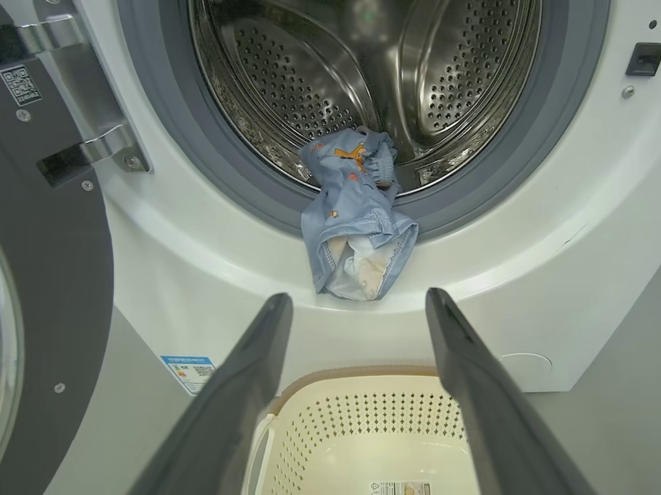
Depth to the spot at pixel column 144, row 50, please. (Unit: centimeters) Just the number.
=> 22.8
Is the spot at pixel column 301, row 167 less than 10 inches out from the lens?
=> No
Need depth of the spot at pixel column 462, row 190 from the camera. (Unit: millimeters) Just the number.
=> 285
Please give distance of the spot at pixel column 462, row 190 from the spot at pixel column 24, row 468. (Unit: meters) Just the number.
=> 0.361
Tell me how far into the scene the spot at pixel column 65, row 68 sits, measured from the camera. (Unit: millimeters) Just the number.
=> 222
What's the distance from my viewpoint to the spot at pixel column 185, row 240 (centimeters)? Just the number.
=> 32.9
